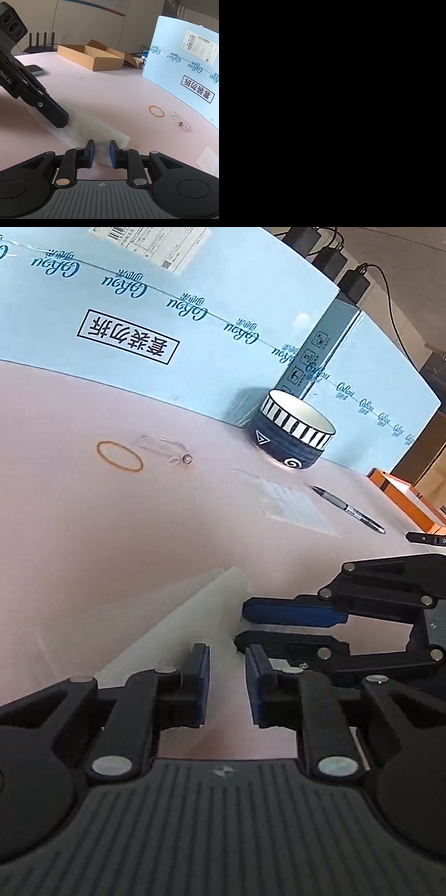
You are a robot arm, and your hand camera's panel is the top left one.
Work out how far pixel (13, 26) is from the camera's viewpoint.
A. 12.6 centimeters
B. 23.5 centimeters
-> A.
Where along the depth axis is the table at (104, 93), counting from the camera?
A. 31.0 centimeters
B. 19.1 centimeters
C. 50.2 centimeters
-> A.
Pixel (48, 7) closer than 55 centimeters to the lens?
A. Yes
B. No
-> B.
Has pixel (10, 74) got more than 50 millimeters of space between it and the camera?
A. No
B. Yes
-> B.
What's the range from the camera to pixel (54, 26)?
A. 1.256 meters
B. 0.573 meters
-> A.
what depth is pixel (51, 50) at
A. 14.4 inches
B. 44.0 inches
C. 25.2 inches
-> B.
